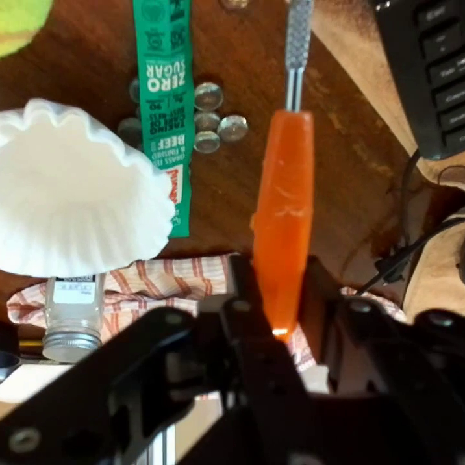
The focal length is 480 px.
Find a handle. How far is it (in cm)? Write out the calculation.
Pixel: (283, 216)
Endpoints: (252, 221), (310, 228)
Span in pixels = sqrt((310 - 252)**2 + (228 - 221)**2) = 58 px
Actual span ~ 1.9 cm
Depth = focal length * actual span / span in pixels = 480 * 1.9 / 58 = 15.7 cm
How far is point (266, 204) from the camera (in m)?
0.15
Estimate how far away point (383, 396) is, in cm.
9.1
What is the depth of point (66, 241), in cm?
35.8
